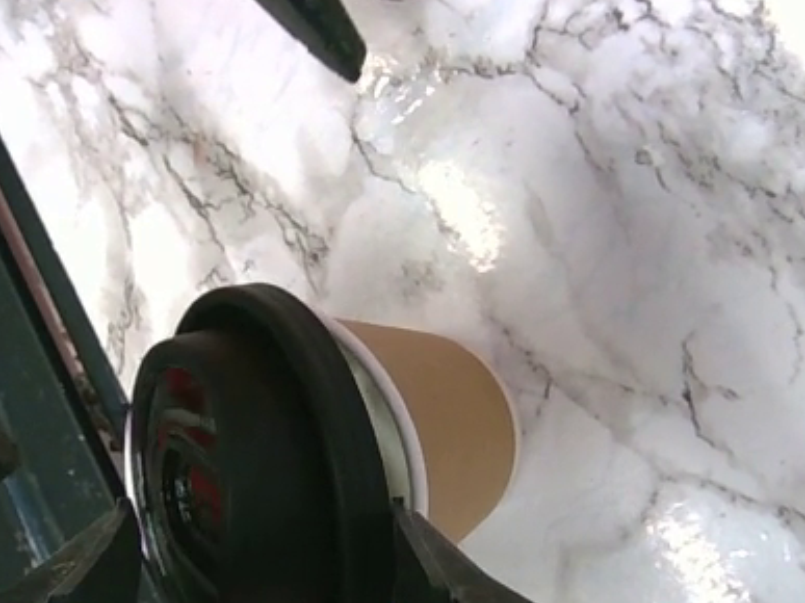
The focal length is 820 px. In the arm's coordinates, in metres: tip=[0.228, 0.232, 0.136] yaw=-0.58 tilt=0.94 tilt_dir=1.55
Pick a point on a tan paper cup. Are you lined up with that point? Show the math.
Tan paper cup: pixel (442, 412)
Going straight down, the gripper lands at: (265, 529)
Offset right in the image ≈ 0.006 m
Offset up in the image ≈ 0.017 m
Image right, in the arm's axes = (cos(yaw), sin(yaw)) = (cos(-0.58), sin(-0.58)) = (0.836, -0.548)
Image up, in the arm's axes = (-sin(yaw), cos(yaw)) = (0.548, 0.836)
Move = offset right · image right + offset up · image up = 0.006 · (0.836, -0.548) + 0.017 · (0.548, 0.836) = (0.014, 0.011) m
New position = tip + move = (0.228, 0.232) + (0.014, 0.011) = (0.242, 0.243) m
Length of the move = √(0.014² + 0.011²) = 0.018 m
Lined up (within 0.02 m)? 0.018 < 0.02, so yes
